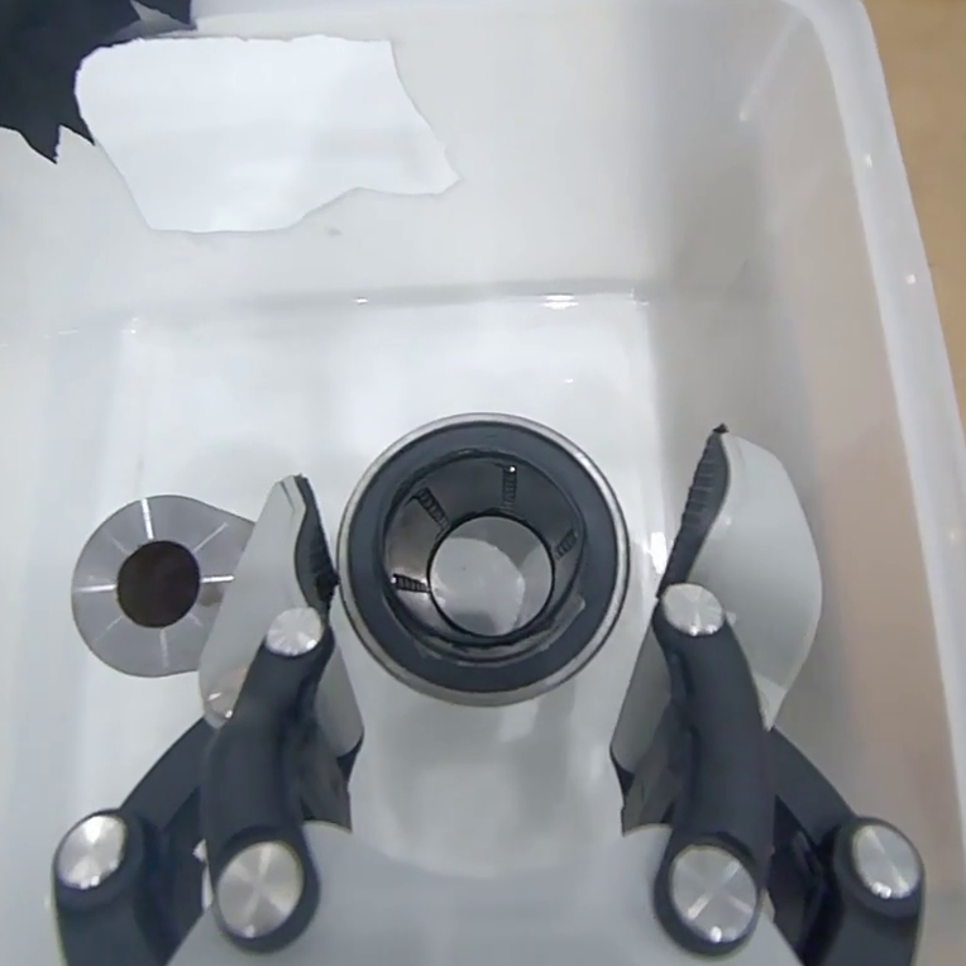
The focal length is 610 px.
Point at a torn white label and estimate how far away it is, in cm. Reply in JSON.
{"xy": [216, 130], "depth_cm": 12.7}
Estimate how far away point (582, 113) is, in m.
0.127
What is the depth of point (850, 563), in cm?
9.6
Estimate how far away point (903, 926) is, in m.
0.062
